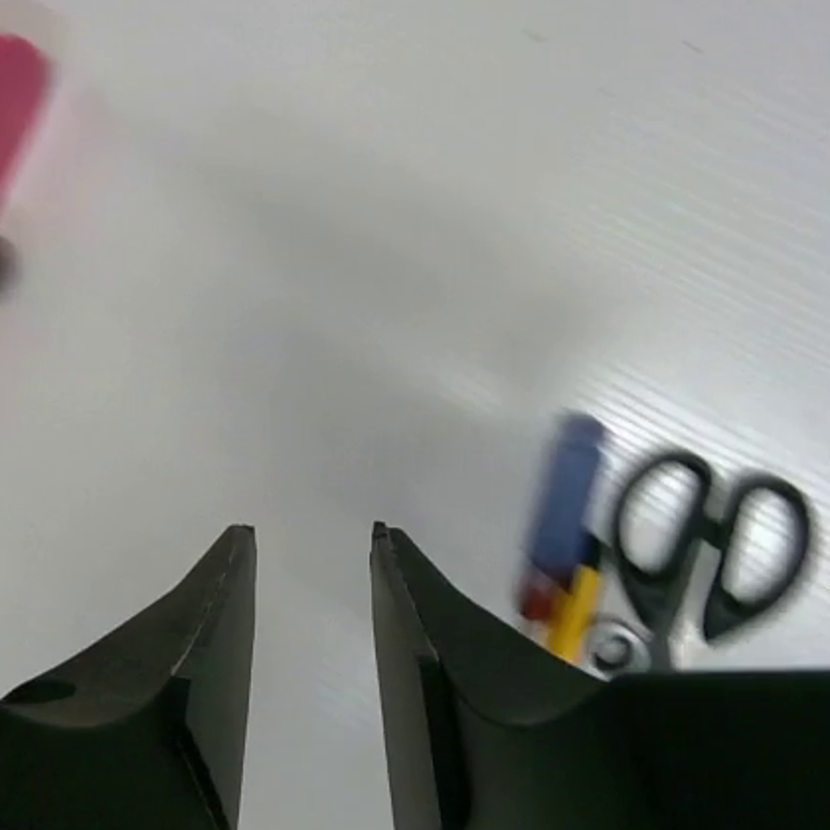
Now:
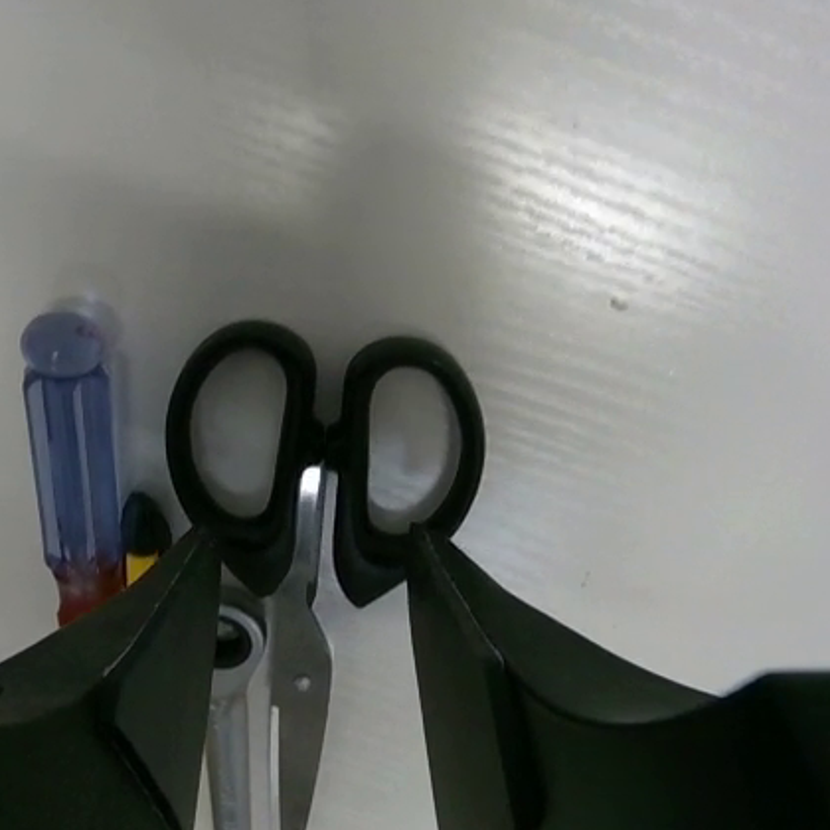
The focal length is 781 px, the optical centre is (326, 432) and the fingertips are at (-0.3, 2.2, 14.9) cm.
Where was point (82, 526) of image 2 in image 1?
[556, 543]
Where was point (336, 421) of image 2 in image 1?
[721, 518]
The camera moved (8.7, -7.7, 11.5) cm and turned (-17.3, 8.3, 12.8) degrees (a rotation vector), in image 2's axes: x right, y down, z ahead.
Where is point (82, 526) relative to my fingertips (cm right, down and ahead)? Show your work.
Same point in image 1: (556, 543)
Lens distortion: small
With the camera's turn undone = (556, 543) rotated by (17.3, -8.3, -12.8) degrees = (431, 267)
Disparity in x = 431 − 82 = 349 px
Pixels from centre = 431 − 326 = 105 px
Depth = (focal length × move right − pixels from centre × move ahead) ÷ disparity = (781 × 8.7 − 105 × 11.5) ÷ 349 = (6794.7 − 1207.5) ÷ 349 = 5587.2 ÷ 349 = 16.0 cm
Right of the camera = (x − centre x) × depth ÷ focal length = (82 − 326) × 16.0 ÷ 781 = -5.0 cm
Down from the camera = (y − centre y) × depth ÷ focal length = (526 − 432) × 16.0 ÷ 781 = 1.9 cm
Offset = (right, down, depth) − fingertips = (-5.0, 1.9, 16.0) − (-0.3, 2.2, 14.9) = (-4.7, -0.3, 1.1) cm
Between the fingers? maybe
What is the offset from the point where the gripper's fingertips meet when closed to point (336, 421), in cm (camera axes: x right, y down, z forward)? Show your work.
Same point in image 1: (721, 518)
Lens distortion: small
With the camera's turn undone = (721, 518) rotated by (17.3, -8.3, -12.8) degrees = (580, 208)
Disparity in x = 580 − 336 = 244 px
Pixels from centre = 580 − 326 = 254 px
Depth = (focal length × move right − pixels from centre × move ahead) ÷ disparity = (781 × 8.7 − 254 × 11.5) ÷ 244 = (6794.7 − 2921) ÷ 244 = 3873.7 ÷ 244 = 15.9 cm
Right of the camera = (x − centre x) × depth ÷ focal length = (336 − 326) × 15.9 ÷ 781 = 0.2 cm
Down from the camera = (y − centre y) × depth ÷ focal length = (421 − 432) × 15.9 ÷ 781 = -0.2 cm
Offset = (right, down, depth) − fingertips = (0.2, -0.2, 15.9) − (-0.3, 2.2, 14.9) = (0.5, -2.4, 1.0) cm
Between the fingers? no
